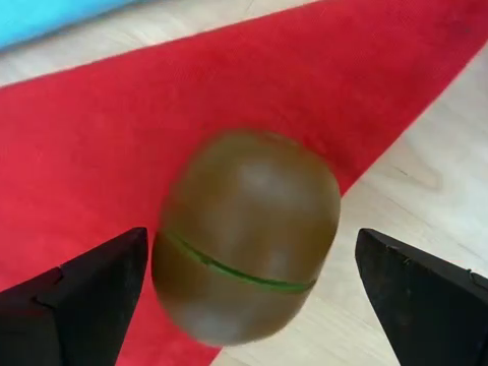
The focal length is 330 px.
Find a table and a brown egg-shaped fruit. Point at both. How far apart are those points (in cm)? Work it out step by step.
Table: at (446, 193), depth ≈ 11.0 cm
Brown egg-shaped fruit: at (246, 236), depth ≈ 8.2 cm
Difference across the image ≈ 7.0 cm
Depth difference = 11.0 - 8.2 = 2.8 cm
Distance = √(difference across the image² + depth difference²) = √(7.0² + 2.8²) = 7.5 cm
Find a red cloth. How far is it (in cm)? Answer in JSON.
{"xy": [49, 174], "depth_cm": 12.5}
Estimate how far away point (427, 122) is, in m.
0.10
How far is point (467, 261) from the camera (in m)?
0.11
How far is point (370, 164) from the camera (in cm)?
11.0
